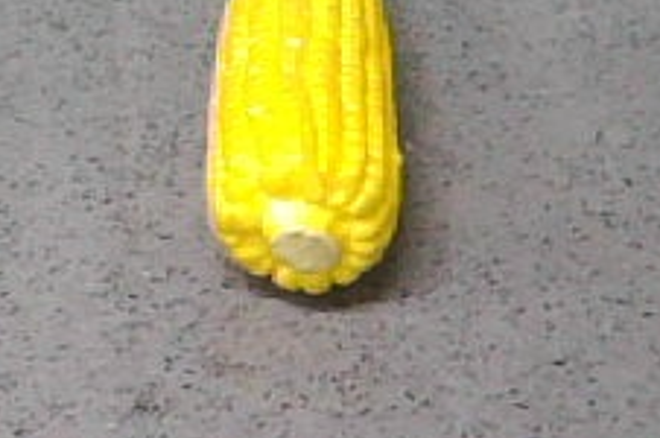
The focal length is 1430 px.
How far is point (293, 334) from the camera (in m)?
0.371
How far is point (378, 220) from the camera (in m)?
0.359
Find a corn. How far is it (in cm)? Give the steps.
Pixel: (305, 138)
Opposite edges: (214, 86), (392, 86)
Span in the image = 392 − 214 = 178 px
True span ≈ 4.8 cm
Depth = focal length × true span ÷ span in the image = 1430 × 4.8 ÷ 178 = 38.6 cm
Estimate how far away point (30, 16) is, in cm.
47.6
